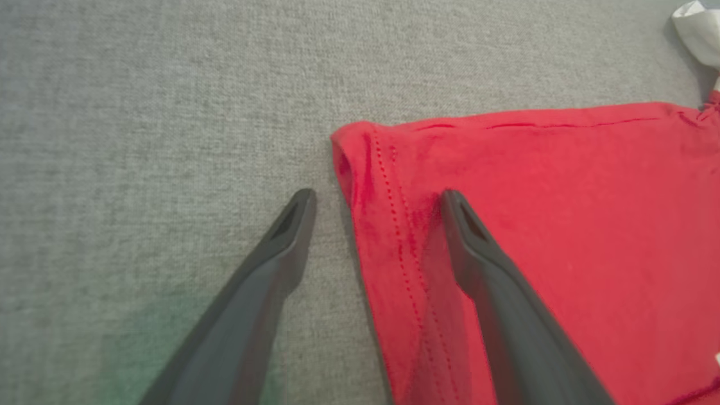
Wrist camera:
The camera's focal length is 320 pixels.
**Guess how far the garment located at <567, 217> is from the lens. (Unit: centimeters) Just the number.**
12.0

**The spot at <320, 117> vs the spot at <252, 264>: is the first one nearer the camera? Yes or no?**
no

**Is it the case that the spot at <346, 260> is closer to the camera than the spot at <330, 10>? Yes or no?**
yes

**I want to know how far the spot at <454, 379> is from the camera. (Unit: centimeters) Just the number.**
9.2

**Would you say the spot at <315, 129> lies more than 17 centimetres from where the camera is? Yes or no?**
no

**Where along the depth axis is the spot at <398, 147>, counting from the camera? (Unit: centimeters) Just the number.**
10.3

